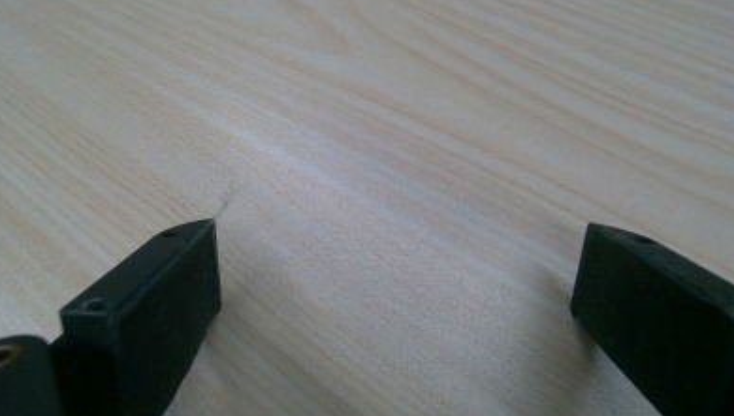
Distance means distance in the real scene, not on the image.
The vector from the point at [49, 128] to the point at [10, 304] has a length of 5.6 cm.
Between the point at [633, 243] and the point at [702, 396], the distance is 2.5 cm.
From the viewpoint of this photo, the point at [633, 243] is 7.5 cm away.
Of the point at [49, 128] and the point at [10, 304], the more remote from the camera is the point at [49, 128].
